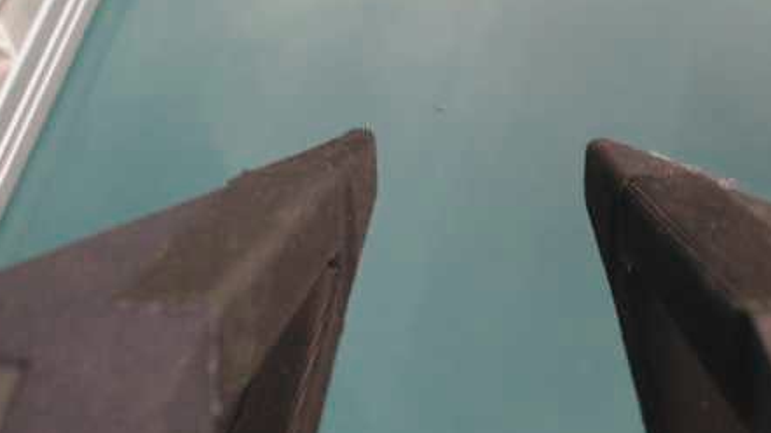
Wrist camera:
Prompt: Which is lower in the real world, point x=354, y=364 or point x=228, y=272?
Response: Point x=354, y=364.

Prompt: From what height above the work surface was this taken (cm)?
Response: 29.2 cm.

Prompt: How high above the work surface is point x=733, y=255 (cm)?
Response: 22.2 cm.

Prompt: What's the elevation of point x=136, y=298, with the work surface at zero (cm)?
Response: 22.7 cm.

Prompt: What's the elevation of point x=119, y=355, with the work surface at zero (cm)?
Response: 23.2 cm.

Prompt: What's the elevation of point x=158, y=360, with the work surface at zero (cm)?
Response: 23.2 cm.

